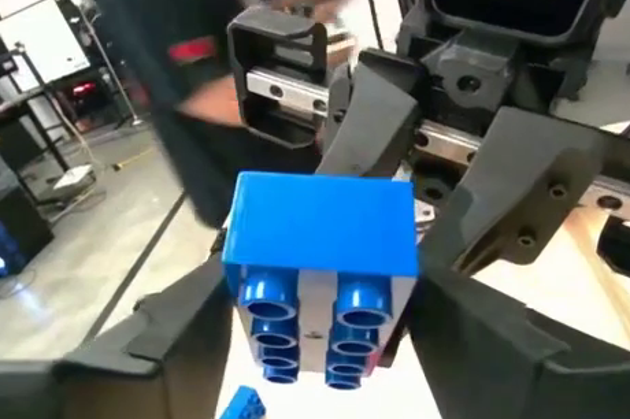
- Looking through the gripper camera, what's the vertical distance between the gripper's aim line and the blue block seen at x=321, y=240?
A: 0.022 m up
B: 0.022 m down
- A: 0.022 m up
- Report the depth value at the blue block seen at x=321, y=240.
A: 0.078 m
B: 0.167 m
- A: 0.078 m
